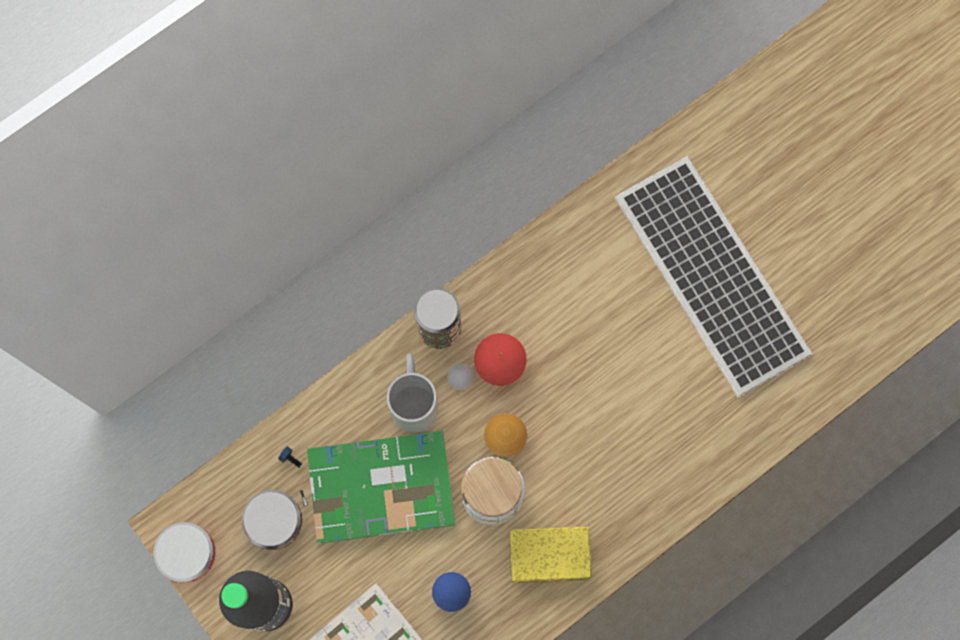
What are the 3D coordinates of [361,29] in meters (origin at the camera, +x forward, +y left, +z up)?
(2.241, 0.173, 0.425)

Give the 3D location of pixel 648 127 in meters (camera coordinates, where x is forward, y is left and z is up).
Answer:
(3.121, -0.343, 0.392)

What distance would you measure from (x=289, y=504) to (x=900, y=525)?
0.852 meters

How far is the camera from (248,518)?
7.253 feet

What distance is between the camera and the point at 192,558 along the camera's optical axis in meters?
2.198

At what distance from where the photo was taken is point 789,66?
7.872 feet

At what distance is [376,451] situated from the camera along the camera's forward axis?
2245 millimetres

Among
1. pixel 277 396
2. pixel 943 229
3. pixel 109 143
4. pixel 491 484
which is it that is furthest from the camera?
pixel 277 396

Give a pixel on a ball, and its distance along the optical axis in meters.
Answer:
(460, 376), 2.251 meters

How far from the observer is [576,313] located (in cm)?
231.3

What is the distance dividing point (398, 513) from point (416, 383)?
0.628ft

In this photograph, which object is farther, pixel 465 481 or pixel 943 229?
pixel 943 229

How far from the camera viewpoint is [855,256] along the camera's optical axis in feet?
7.648

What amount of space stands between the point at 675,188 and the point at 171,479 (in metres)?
1.206

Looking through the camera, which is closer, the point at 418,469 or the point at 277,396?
the point at 418,469

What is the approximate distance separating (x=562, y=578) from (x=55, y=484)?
121.5cm

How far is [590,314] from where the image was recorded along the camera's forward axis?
231.2cm

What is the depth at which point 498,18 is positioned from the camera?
2.582 metres
